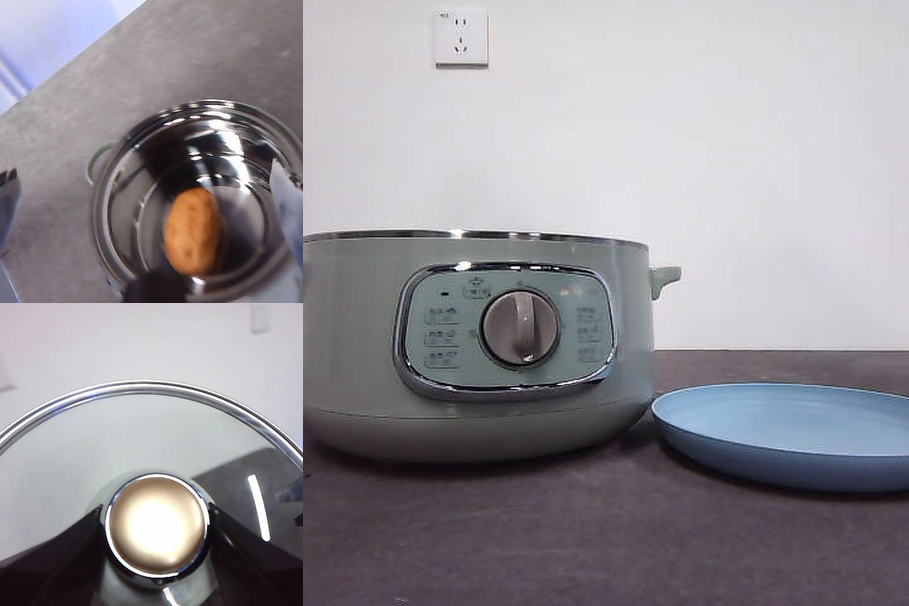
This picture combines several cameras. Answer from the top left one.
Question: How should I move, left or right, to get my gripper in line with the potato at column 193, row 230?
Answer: Hmm, right.

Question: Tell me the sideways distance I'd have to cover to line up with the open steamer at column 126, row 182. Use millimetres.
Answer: 27 millimetres left.

